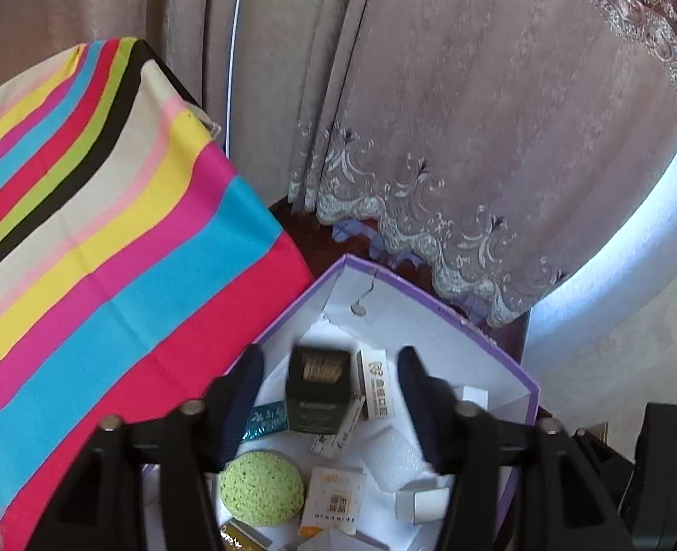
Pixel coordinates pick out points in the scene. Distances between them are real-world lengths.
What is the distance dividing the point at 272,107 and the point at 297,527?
0.825 m

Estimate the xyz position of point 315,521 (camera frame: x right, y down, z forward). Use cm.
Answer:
(-1.8, 21.4, 19.4)

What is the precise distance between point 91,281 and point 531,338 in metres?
1.178

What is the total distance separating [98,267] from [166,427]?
21.4 centimetres

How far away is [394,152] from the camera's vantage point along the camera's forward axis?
788mm

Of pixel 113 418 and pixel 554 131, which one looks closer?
pixel 113 418

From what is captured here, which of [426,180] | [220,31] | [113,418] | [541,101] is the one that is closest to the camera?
[113,418]

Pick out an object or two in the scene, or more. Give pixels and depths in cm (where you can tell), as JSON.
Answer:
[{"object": "black carton", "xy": [320, 389]}, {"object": "striped cloth", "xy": [85, 272], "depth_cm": 19.2}, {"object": "green round sponge", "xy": [261, 486], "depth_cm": 21.0}]

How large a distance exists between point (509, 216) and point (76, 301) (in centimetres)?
87.9

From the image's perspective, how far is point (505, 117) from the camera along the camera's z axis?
554 mm

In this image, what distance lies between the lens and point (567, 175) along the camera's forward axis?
552 mm

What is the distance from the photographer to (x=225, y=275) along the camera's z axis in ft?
0.751

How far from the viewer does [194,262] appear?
22.8cm

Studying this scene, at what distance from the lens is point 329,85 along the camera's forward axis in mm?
677

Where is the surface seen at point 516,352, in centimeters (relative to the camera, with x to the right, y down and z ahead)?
(66.5, 28.5, 94.3)

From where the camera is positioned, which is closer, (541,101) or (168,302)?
(168,302)

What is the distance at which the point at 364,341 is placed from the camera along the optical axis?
30.9cm

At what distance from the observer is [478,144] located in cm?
63.4
